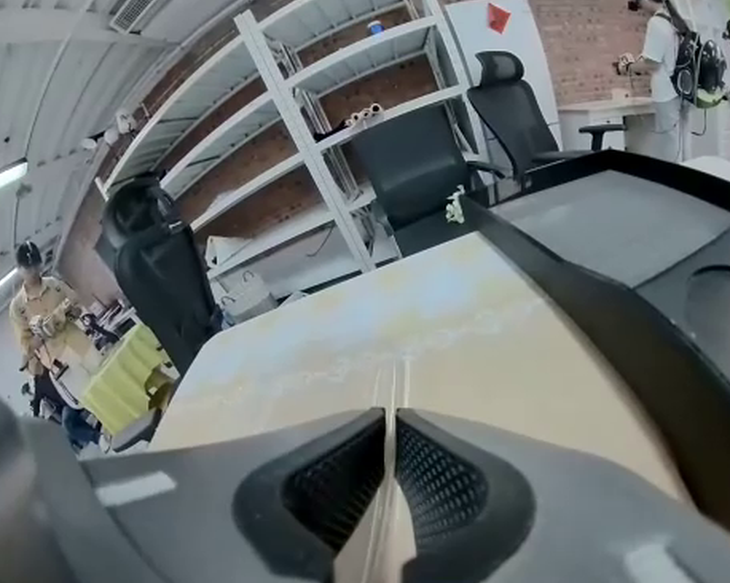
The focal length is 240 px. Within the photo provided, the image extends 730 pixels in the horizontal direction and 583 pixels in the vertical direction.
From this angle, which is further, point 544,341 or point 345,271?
point 345,271

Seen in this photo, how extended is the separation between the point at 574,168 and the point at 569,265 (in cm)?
23.1

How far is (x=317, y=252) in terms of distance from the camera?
237.0cm

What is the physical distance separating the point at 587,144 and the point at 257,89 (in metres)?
2.60

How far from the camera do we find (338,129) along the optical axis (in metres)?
1.28

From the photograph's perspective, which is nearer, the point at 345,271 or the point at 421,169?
the point at 421,169

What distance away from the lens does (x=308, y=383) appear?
16.4cm

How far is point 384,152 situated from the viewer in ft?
3.44

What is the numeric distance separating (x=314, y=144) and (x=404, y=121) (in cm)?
56.7

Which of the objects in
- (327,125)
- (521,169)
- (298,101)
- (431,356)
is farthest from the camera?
(327,125)

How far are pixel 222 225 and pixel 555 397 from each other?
288.2cm

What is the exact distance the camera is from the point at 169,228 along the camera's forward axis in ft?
1.97

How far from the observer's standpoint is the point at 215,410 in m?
0.18

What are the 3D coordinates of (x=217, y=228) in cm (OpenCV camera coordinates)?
(-159.8, -67.0, 238.3)

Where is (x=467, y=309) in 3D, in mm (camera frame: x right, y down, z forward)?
(68, 12, 151)

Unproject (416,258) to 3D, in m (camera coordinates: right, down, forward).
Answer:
(0.051, -0.033, 0.234)

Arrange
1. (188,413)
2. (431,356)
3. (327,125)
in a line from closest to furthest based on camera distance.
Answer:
(431,356), (188,413), (327,125)

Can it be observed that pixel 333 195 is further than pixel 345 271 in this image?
No

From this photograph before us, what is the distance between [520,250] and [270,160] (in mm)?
2333

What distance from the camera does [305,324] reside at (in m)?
0.23

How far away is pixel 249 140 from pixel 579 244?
8.058 ft

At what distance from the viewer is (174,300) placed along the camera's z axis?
606 mm

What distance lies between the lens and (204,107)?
1.56 m
